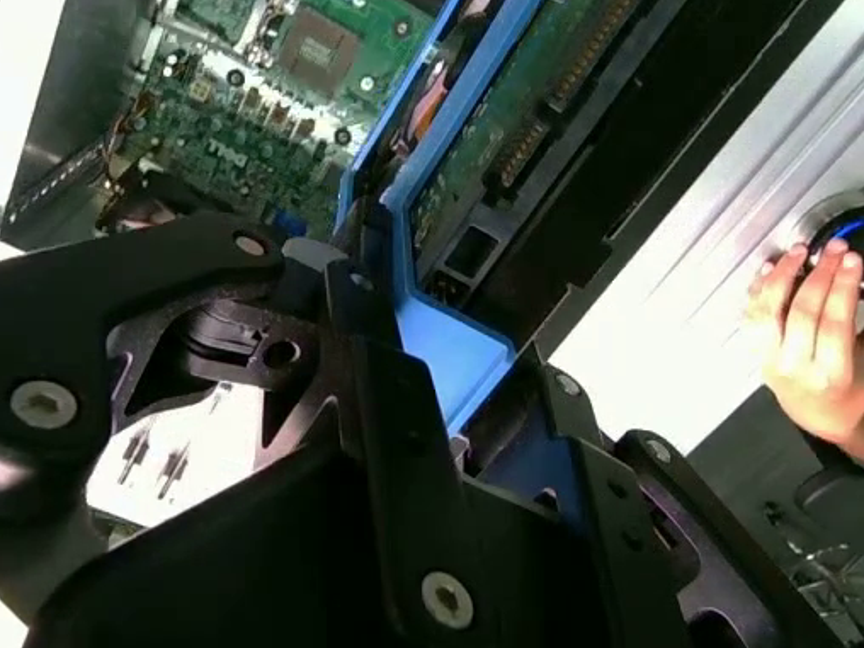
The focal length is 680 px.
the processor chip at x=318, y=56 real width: 0.041 m.
